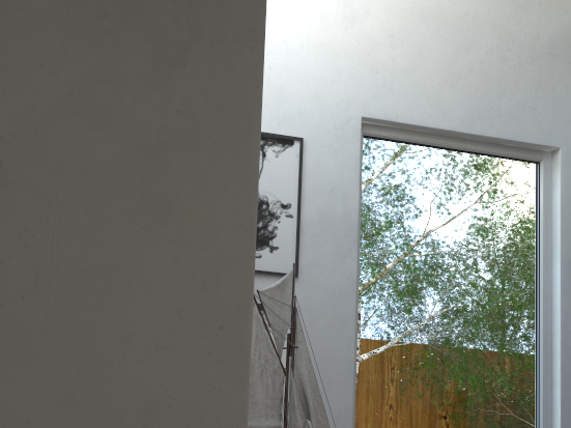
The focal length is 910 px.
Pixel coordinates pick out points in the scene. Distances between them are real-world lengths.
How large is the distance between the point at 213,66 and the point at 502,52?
9.29 feet

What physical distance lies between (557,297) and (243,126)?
284 cm

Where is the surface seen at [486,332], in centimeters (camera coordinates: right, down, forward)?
(86, 52, 416)

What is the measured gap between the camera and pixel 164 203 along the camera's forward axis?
1.66m

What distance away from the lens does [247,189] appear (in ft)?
5.69

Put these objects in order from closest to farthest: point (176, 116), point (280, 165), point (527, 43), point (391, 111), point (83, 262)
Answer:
point (83, 262), point (176, 116), point (280, 165), point (391, 111), point (527, 43)

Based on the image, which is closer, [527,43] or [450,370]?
[450,370]

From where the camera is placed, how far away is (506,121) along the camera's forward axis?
4.27m

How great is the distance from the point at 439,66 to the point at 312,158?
76 cm

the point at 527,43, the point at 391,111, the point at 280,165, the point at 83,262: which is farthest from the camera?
the point at 527,43

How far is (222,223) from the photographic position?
1.70 m

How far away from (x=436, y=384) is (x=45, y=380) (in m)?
2.74

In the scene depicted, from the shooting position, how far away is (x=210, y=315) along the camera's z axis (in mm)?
1661

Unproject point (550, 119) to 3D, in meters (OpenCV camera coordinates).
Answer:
(1.17, -0.41, 4.38)

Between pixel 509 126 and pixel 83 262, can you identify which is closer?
pixel 83 262

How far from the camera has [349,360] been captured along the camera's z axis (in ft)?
12.3

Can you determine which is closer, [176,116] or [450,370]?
[176,116]

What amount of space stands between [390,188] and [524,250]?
70 cm

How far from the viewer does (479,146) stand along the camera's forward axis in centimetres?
426

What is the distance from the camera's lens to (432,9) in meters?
4.22

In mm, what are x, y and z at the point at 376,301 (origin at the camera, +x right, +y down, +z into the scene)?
(374, 373, 3965)

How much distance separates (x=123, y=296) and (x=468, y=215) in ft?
9.34

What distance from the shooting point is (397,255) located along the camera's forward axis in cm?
404
